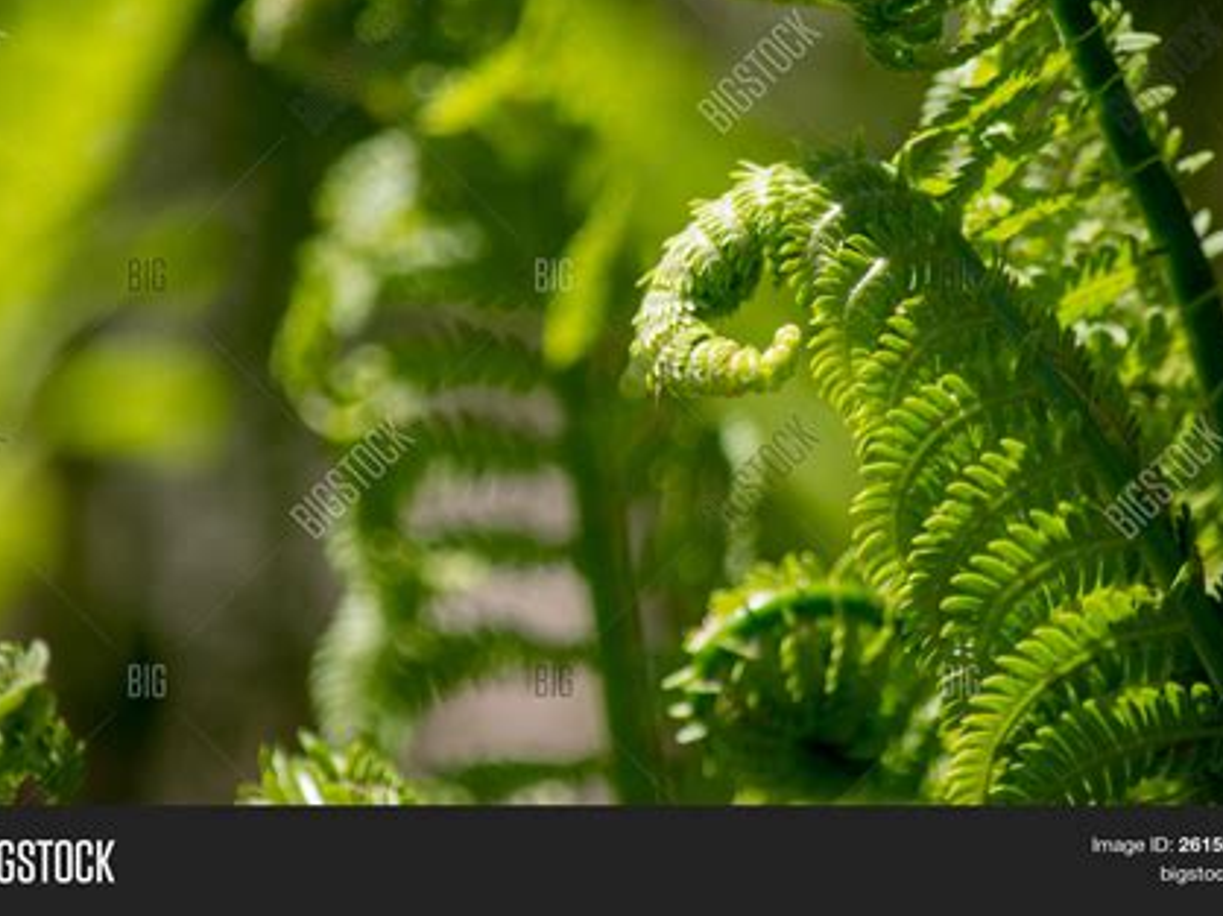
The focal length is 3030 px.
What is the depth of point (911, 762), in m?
0.729
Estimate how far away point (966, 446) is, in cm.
62.9
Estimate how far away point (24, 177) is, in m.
1.095
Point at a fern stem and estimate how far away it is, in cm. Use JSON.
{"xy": [615, 598], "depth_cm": 88.2}
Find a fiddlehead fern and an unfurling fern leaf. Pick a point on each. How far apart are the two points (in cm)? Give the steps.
Fiddlehead fern: pixel (794, 683), depth: about 70.0 cm
Unfurling fern leaf: pixel (969, 478), depth: about 62.9 cm
Gap in the image plane: about 5.9 cm
Depth gap = 70.0 - 62.9 = 7.1 cm
Straight-line distance = sqrt(gap in the image plane^2 + depth gap^2) = sqrt(5.9^2 + 7.1^2) = 9.2 cm
